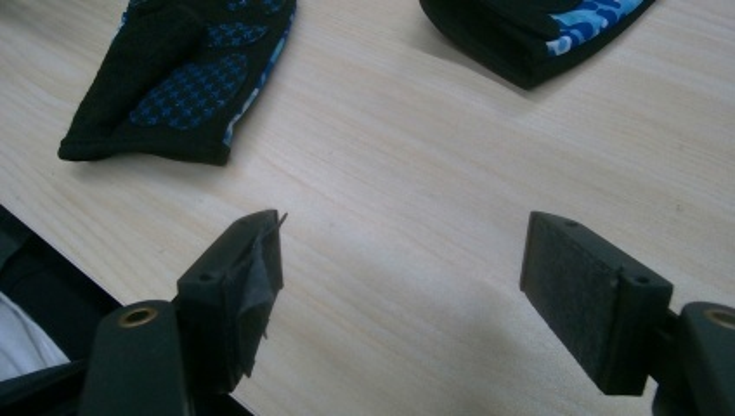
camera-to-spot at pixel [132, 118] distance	158mm.
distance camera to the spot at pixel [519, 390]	111mm.
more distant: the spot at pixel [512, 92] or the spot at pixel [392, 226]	The spot at pixel [512, 92].
